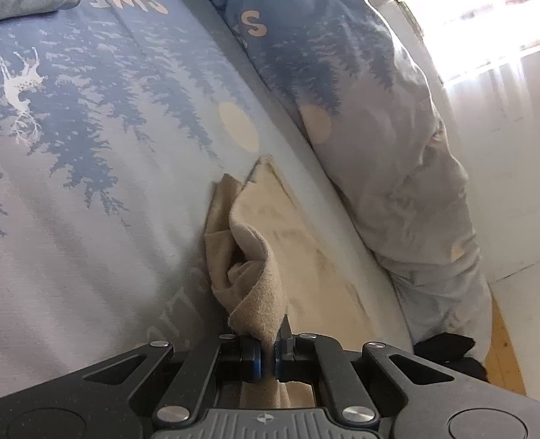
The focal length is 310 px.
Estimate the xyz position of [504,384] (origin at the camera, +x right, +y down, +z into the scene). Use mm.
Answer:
(976, 645, 866)

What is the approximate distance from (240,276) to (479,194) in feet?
4.671

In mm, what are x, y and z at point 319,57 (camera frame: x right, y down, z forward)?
(86, -289, 496)

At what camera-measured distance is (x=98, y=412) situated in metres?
0.051

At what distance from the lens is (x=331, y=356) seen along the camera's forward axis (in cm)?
8.3

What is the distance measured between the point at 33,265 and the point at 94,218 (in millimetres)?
49

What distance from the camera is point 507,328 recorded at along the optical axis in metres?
1.094

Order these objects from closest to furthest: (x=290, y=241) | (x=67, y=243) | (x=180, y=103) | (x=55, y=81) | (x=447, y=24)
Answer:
(x=67, y=243) < (x=55, y=81) < (x=180, y=103) < (x=290, y=241) < (x=447, y=24)

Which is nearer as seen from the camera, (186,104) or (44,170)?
(44,170)

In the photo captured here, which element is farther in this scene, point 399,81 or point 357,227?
point 357,227

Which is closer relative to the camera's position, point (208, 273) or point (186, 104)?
point (208, 273)

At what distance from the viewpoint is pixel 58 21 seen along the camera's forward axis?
17.1 centimetres

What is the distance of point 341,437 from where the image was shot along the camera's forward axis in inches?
1.92

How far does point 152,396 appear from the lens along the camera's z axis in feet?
0.224

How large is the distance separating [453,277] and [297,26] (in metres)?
0.763

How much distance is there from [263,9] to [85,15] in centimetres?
36.1

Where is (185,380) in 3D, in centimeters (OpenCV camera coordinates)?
(-2.1, 4.0, 6.9)

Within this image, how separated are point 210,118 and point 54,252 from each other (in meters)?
0.235

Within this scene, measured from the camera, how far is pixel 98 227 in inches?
6.13

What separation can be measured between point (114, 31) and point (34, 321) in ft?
0.870

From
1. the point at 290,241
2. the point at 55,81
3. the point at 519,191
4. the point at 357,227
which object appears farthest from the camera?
the point at 519,191

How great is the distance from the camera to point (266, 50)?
509mm

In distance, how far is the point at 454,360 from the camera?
2.525 ft
